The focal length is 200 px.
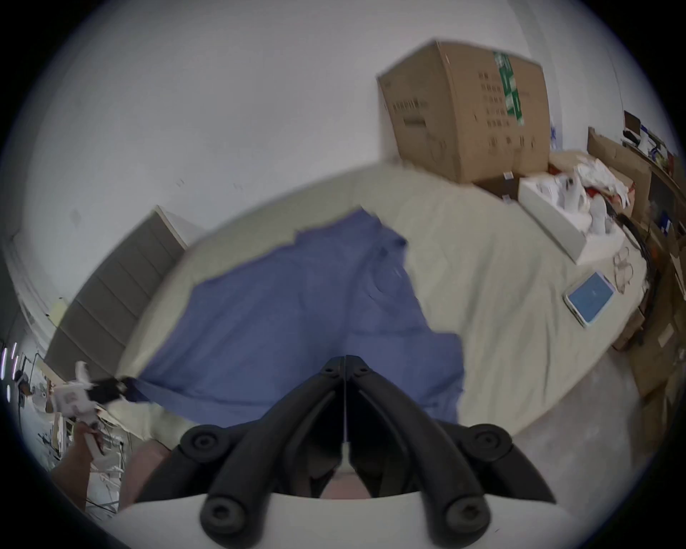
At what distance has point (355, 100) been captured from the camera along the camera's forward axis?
0.796m

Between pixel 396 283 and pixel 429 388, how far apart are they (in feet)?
0.621

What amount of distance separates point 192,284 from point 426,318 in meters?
0.776

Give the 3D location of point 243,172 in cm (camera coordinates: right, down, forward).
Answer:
(-55.6, -57.1, 95.7)

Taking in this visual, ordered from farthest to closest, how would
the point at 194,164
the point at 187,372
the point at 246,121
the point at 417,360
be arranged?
the point at 194,164 > the point at 246,121 > the point at 187,372 > the point at 417,360

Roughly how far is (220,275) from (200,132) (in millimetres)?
881

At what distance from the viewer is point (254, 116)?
2.528 ft

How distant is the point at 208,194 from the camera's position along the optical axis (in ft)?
3.240

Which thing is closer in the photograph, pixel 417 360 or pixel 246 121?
pixel 417 360

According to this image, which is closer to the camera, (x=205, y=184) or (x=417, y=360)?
(x=417, y=360)

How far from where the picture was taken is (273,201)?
103.7cm

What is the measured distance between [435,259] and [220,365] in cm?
46.9

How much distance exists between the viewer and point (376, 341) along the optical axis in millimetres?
285

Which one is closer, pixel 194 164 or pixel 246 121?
pixel 246 121

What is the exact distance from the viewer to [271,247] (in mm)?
604

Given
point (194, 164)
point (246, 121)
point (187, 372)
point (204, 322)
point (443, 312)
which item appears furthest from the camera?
point (194, 164)

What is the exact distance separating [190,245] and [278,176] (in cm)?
78.8

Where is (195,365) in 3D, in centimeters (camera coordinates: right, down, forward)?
(-32.2, 19.8, 34.0)

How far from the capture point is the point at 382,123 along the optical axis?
2.921 ft

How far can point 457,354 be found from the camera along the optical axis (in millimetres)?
232

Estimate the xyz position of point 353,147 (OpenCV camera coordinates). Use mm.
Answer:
(56, -692, 968)

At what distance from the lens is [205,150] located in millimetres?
821

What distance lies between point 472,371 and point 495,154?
27.19 inches
